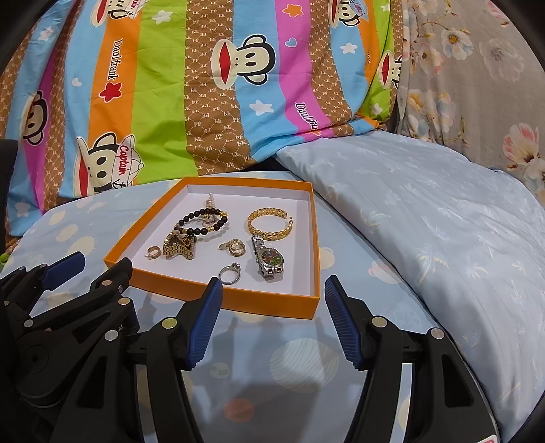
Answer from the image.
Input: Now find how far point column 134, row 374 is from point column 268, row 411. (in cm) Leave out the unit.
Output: 9.3
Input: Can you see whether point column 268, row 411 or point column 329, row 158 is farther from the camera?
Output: point column 329, row 158
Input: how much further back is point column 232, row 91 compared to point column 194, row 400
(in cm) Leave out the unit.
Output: 38.2
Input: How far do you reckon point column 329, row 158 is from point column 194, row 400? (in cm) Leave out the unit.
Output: 43.0
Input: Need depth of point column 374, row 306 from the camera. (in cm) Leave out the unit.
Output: 17.1
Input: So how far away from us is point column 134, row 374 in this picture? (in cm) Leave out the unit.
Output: 5.4
